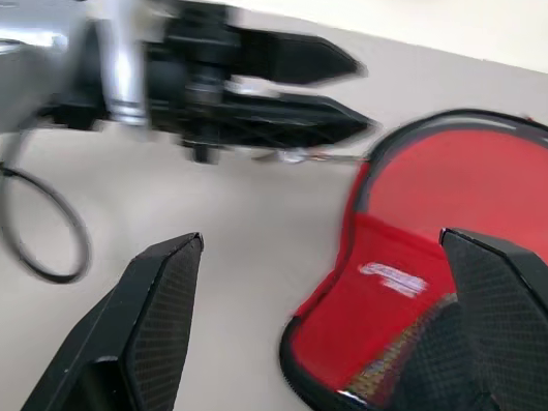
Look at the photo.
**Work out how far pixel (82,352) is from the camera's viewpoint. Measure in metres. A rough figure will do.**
About 0.06 metres.

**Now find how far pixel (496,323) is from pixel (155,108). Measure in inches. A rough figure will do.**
About 7 inches.

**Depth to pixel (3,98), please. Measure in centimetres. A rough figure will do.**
About 18 centimetres.

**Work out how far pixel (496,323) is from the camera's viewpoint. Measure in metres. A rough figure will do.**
About 0.08 metres.

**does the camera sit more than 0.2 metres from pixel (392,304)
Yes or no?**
Yes.

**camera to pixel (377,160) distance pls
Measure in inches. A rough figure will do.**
About 13 inches.

